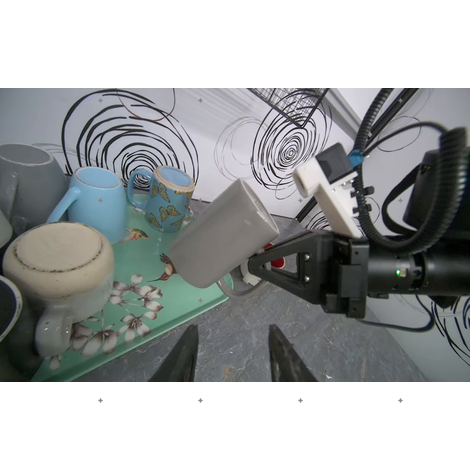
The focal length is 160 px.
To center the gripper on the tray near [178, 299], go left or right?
Left.
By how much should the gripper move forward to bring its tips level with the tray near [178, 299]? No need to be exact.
16 cm.
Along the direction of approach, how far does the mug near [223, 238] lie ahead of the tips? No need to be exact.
9 cm.
